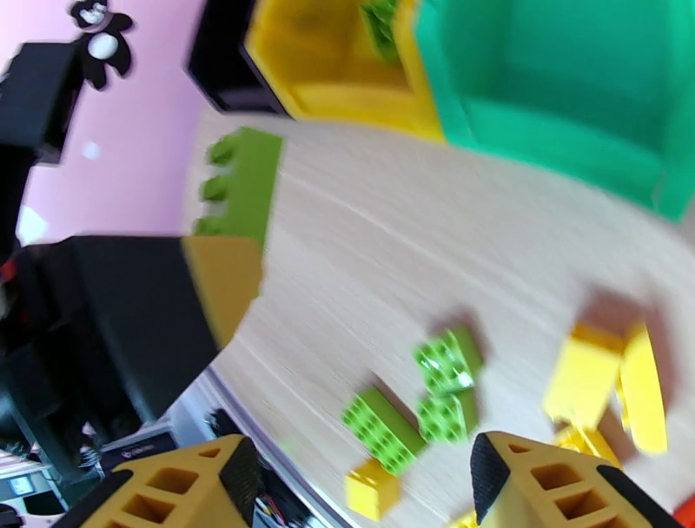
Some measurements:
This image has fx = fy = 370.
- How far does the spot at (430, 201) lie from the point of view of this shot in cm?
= 21.4
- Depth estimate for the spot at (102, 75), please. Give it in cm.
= 30.8
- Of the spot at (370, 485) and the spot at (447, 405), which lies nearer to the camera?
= spot at (447, 405)
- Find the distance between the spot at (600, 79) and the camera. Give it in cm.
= 13.2
